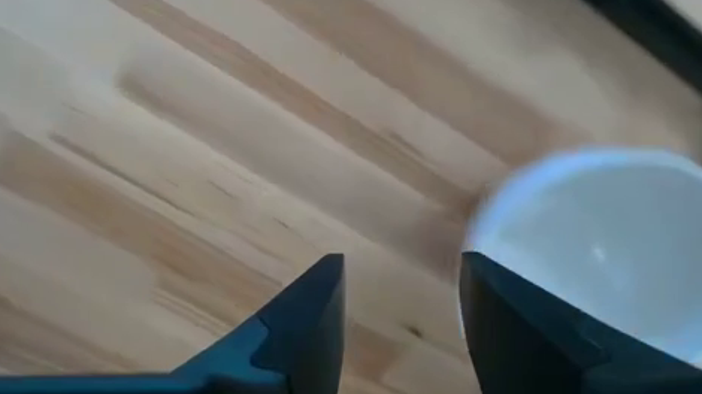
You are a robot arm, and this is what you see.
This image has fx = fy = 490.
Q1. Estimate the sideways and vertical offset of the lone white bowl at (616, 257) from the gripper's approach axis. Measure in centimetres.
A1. right by 15.4 centimeters; down by 9.6 centimeters

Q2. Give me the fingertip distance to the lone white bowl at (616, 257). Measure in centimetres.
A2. ~25.8 centimeters

